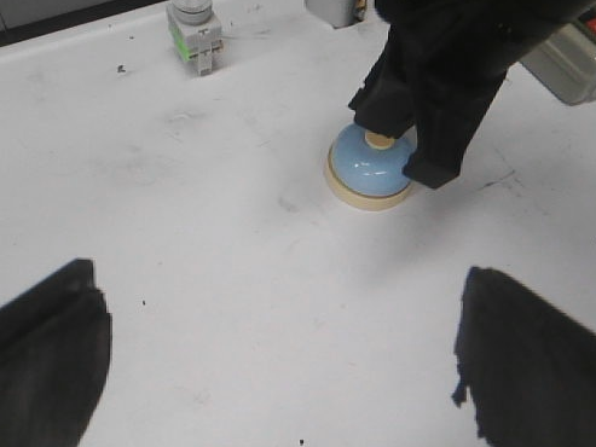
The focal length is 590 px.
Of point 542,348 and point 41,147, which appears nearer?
point 542,348

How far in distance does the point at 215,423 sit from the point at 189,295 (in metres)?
0.07

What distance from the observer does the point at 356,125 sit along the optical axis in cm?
39.6

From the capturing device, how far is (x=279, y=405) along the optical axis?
339 millimetres

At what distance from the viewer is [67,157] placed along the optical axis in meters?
0.41

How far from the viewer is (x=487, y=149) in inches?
17.41

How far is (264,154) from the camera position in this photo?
422mm

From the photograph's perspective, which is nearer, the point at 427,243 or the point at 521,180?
the point at 427,243

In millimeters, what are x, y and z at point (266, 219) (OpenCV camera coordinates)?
(-21, -3, 396)

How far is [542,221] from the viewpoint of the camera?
414 millimetres

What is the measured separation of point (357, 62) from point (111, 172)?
0.21 metres

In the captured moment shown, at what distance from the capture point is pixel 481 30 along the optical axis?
9.89 inches

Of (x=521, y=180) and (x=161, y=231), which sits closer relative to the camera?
(x=161, y=231)

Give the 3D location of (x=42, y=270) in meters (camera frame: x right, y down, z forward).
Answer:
(-0.155, 0.028, 0.365)

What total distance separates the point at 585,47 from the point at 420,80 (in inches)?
9.17

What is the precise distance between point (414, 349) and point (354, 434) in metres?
0.06

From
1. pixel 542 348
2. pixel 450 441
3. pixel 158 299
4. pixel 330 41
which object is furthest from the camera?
pixel 330 41

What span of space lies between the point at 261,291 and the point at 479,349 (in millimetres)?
273

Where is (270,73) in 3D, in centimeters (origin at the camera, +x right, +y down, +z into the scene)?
(-2.2, -11.9, 46.1)

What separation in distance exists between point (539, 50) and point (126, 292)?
0.36m

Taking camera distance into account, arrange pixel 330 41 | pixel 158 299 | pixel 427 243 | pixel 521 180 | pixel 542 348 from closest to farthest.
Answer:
1. pixel 542 348
2. pixel 158 299
3. pixel 427 243
4. pixel 521 180
5. pixel 330 41

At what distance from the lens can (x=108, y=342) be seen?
10.7 centimetres

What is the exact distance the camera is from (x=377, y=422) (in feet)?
1.11
